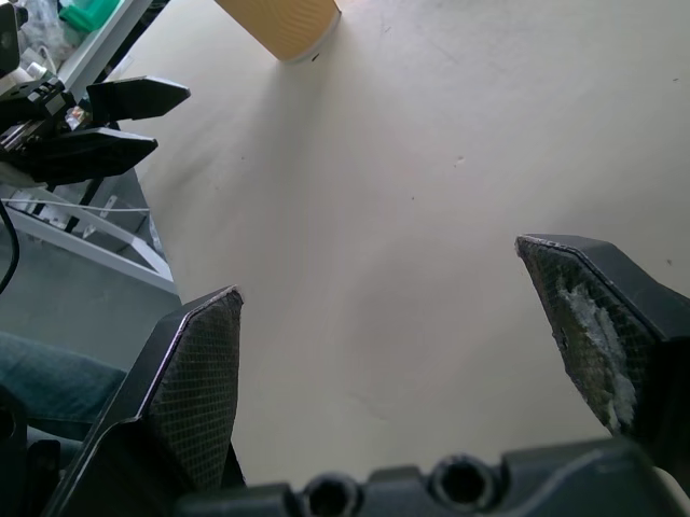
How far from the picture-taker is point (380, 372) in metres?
0.14

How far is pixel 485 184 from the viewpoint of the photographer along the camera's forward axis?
6.12 inches

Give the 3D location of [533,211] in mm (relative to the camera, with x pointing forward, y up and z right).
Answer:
(140, 16, 63)

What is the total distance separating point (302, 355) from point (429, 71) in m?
0.15

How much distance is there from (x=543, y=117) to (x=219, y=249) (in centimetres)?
16.7

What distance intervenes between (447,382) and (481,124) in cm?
10.4

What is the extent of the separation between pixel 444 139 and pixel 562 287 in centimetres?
11.1

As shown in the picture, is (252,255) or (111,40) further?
(111,40)

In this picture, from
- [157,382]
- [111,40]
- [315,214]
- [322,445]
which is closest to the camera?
[157,382]

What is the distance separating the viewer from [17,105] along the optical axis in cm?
25.5

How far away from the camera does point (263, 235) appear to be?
21.5 centimetres

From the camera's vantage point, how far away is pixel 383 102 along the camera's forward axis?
213 mm

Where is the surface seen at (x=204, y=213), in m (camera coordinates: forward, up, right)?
(0.260, 0.029, -0.084)

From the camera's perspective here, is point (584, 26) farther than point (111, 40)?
No

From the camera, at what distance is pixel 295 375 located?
161 millimetres

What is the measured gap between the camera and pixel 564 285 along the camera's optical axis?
0.262ft

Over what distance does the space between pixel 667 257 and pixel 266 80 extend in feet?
0.88

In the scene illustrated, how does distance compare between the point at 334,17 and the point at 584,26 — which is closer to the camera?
the point at 584,26

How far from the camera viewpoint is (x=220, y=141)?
0.30 meters

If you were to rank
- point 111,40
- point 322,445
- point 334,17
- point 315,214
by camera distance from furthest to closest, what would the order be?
point 111,40, point 334,17, point 315,214, point 322,445

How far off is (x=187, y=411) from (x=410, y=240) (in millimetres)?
113

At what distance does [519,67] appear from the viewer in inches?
6.78

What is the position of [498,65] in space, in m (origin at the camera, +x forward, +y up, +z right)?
(0.179, 0.084, 0.067)
